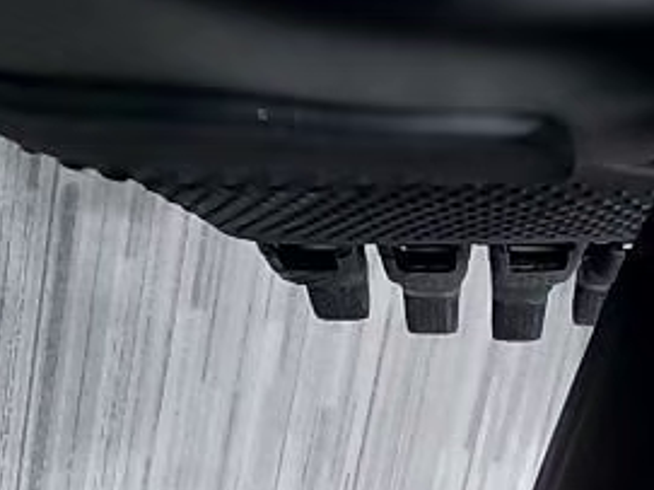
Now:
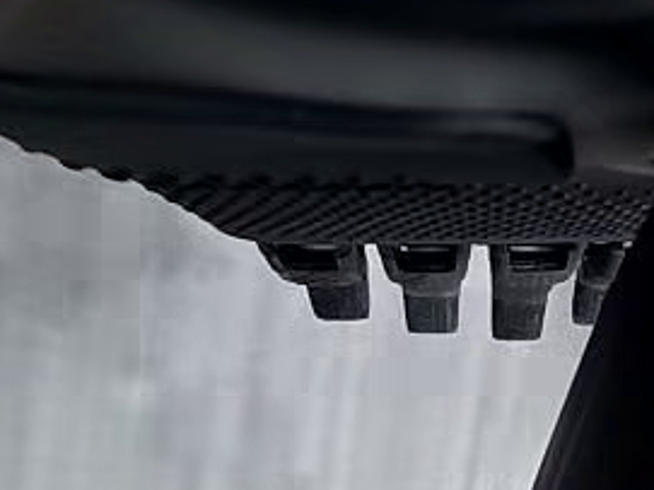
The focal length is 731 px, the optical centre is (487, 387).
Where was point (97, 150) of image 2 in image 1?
on the gripper
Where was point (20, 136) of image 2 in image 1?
on the gripper
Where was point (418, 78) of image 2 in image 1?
on the gripper
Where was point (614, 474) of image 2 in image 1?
on the gripper
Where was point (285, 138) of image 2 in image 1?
on the gripper
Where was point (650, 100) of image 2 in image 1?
on the gripper
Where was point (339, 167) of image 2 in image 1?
on the gripper
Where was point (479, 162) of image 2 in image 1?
on the gripper
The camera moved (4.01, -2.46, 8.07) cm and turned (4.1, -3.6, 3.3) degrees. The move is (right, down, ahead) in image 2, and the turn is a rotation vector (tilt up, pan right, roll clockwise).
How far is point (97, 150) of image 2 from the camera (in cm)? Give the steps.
Same point in image 1: it moves with the camera, so can't triangulate
Depth ≈ 6.5 cm
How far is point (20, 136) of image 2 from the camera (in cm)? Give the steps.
Same point in image 1: it moves with the camera, so can't triangulate
Depth ≈ 6.3 cm
